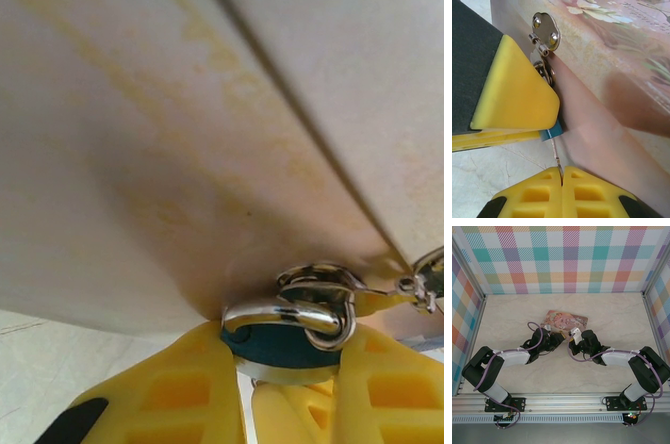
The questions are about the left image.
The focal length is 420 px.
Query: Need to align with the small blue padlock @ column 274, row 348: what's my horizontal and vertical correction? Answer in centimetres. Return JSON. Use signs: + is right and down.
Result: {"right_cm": -0.3, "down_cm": -1.3}
